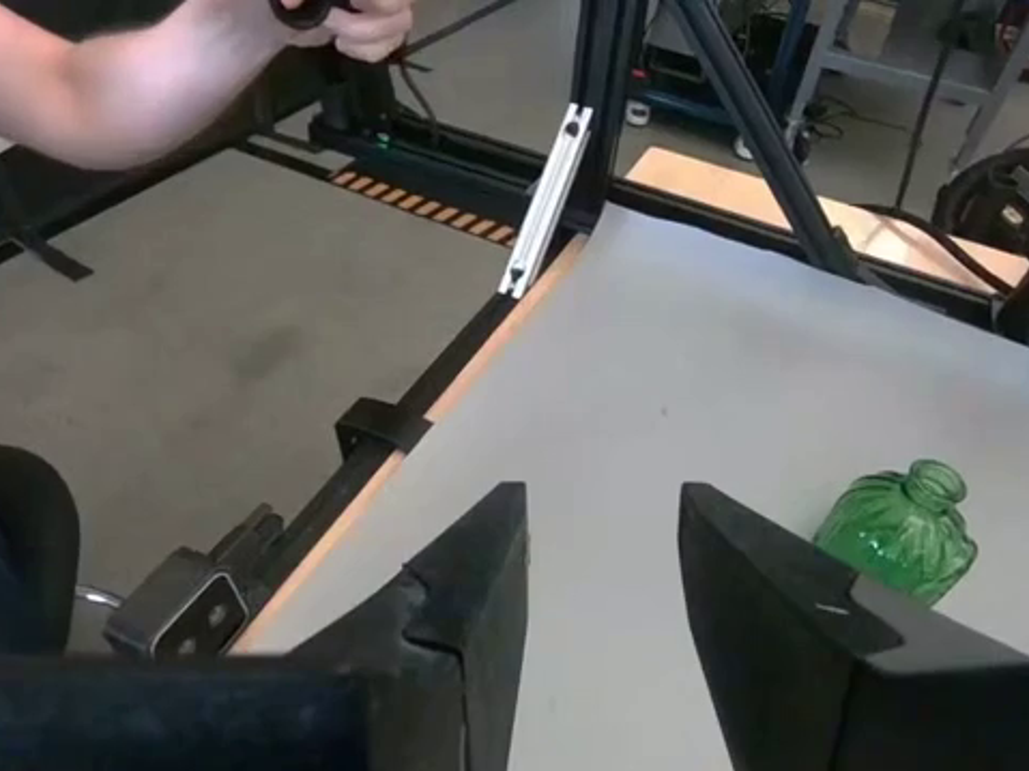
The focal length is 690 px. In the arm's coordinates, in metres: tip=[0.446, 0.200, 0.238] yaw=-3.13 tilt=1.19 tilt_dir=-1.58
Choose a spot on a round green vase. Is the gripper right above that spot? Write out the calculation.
Round green vase: pixel (899, 527)
Spot straight below the gripper: below the picture
Error right in the picture ≈ 0.171 m
Error up in the picture ≈ 0.135 m
Picture right, in the arm's axes = (cos(yaw), sin(yaw)) = (cos(-3.13), sin(-3.13)) = (-1.000, -0.012)
Picture up, in the arm's axes = (-sin(yaw), cos(yaw)) = (0.012, -1.000)
Move = error right · picture right + error up · picture up = 0.171 · (-1.000, -0.012) + 0.135 · (0.012, -1.000) = (-0.169, -0.137) m
Goal = tip + move = (0.446, 0.200) + (-0.169, -0.137) = (0.277, 0.063) m
Distance to move = √((-0.169)² + (-0.137)²) = 0.218 m
Lined up (within 0.02 m)? 0.218 ≥ 0.02, so no
